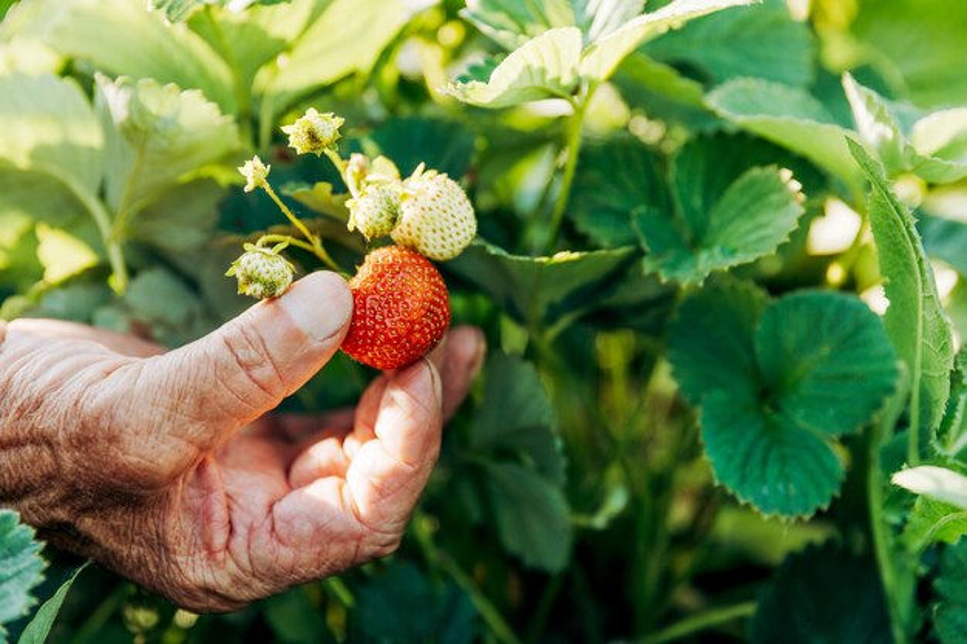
Planning a pinch grasp: is the ripe strawberry seen at (396, 309) narrower than the 3 inches finger gap? Write 1 for yes and 0 for no.
1
Tell me if the unripe white strawberry seen at (434, 216) would slide into a 0.41 inches opening without touching the sides. Write 1 for yes and 0 for no.
0
If I drew a straight line from the hairy stem seen at (569, 169) to the unripe white strawberry seen at (434, 216), how long would it be? (in inches)
About 2.4 inches.
